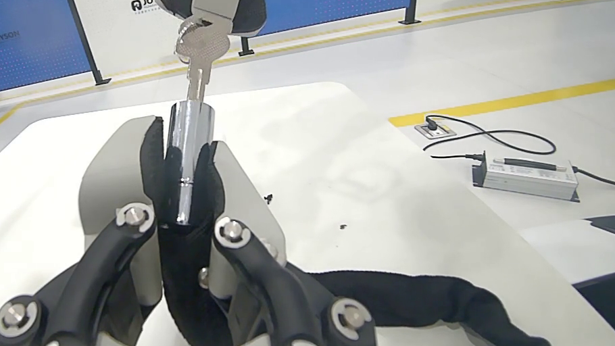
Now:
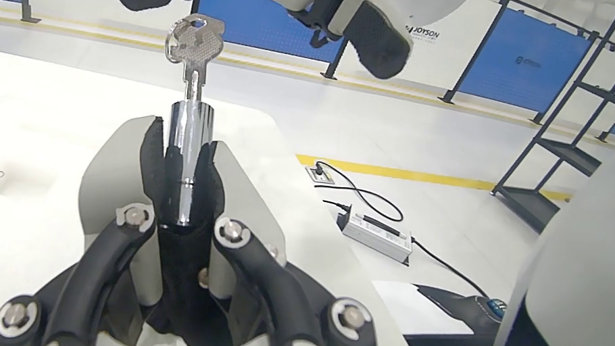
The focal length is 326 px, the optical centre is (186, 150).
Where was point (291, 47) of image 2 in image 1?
[359, 8]
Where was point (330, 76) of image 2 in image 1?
[411, 21]
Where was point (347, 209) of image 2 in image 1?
[481, 157]
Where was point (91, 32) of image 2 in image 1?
[156, 72]
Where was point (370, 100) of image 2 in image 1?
[468, 29]
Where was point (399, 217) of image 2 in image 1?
[550, 148]
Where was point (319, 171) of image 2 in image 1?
[432, 126]
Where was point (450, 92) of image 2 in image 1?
out of view
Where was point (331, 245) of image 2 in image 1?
[442, 194]
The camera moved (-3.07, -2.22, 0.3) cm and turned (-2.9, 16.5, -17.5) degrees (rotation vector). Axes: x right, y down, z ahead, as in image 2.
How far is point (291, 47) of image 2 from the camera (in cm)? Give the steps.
Match in image 1: (359, 8)
Lens distortion: small
Without the rotation = (359, 8) rotated by (2.9, -16.5, 17.5) degrees = (288, 46)
Shift in x = 288 - 291 = -3 px, too small to triangulate
Estimated depth ≈ 307.6 cm
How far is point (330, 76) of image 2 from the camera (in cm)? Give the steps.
Match in image 1: (411, 21)
Lens distortion: too large to triangulate
Estimated depth ≈ 320.8 cm
